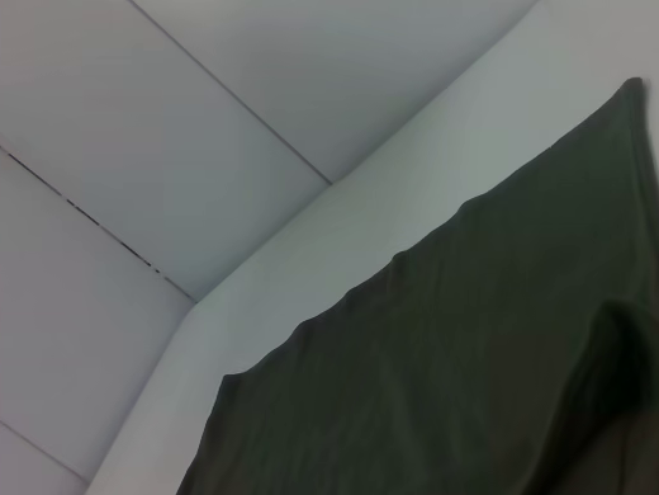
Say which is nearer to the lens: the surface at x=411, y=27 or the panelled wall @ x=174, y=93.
Of the panelled wall @ x=174, y=93 and the surface at x=411, y=27, the one nearer the lens is the surface at x=411, y=27.
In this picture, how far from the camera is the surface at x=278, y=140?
The camera sees the surface at x=278, y=140 at a depth of 115.1 cm.
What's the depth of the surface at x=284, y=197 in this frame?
From the lens, the surface at x=284, y=197 is about 121.4 cm away.
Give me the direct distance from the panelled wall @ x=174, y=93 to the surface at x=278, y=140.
Taking depth into account, the panelled wall @ x=174, y=93 and the surface at x=278, y=140 are 17.1 cm apart.
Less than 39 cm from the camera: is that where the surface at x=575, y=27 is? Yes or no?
no
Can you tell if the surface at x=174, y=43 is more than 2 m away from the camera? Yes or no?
no
